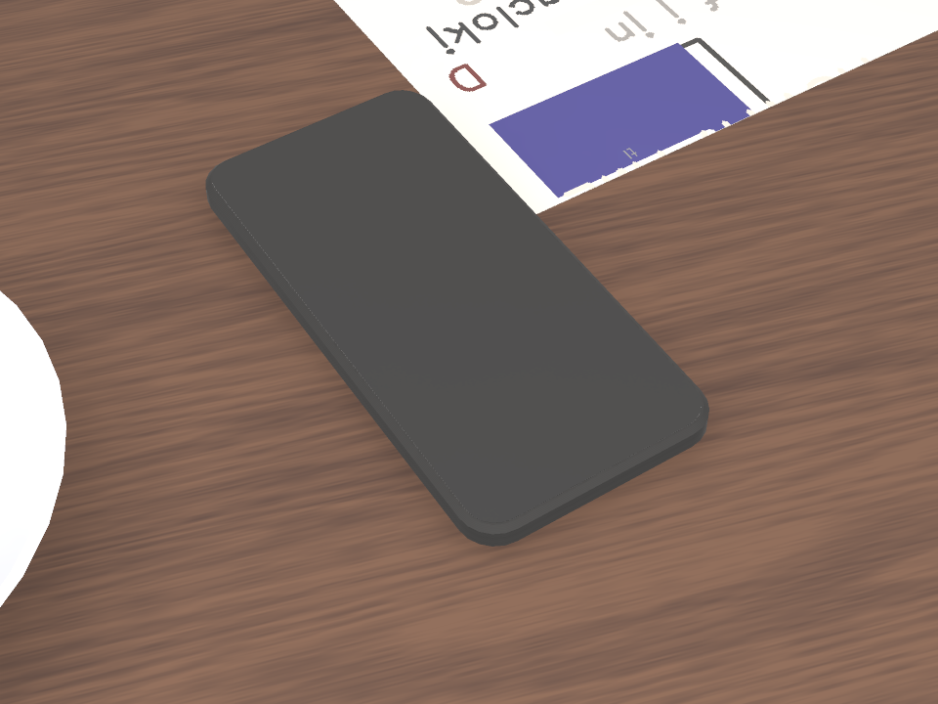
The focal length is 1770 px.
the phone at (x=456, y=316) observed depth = 44.7 cm
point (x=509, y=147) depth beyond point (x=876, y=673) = 10.9 cm
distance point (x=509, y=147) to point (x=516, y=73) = 3.1 cm
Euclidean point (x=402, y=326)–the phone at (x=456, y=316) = 1.4 cm
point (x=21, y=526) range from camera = 38.9 cm
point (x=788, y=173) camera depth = 49.2 cm
